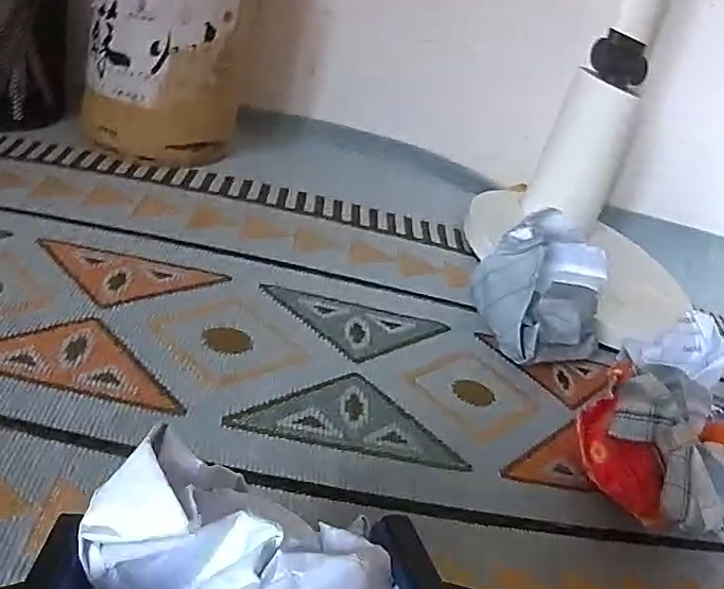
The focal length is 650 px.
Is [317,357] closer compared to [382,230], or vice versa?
[317,357]

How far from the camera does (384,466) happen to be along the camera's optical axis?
209 mm

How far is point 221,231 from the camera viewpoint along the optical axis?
0.305 metres

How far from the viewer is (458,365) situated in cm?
27.1

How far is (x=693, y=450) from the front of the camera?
8.16 inches

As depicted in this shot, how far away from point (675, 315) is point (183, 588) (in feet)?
1.130

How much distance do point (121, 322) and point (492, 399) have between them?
148 mm

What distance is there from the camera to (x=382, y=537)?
0.352ft

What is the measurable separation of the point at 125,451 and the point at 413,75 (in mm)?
329

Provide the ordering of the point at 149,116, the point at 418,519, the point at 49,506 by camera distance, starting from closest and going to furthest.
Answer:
the point at 49,506
the point at 418,519
the point at 149,116

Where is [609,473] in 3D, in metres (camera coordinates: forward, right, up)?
(0.213, 0.090, -0.060)

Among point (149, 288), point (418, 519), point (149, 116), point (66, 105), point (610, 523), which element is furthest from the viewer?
point (66, 105)

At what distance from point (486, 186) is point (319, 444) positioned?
0.977 feet

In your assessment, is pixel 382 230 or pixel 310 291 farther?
pixel 382 230

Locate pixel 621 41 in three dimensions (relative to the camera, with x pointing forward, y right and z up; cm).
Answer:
(34.4, 15.8, 14.9)

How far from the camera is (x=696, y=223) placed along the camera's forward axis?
483 mm

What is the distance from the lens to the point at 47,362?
0.199 meters

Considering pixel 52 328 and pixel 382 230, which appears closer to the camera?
pixel 52 328

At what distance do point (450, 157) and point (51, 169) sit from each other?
0.266 meters

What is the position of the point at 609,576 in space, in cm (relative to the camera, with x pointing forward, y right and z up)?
(19.6, 8.9, -9.1)

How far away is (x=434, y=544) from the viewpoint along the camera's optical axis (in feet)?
0.612

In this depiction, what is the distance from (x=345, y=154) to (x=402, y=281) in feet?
0.503

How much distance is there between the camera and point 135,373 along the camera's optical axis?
0.209 meters
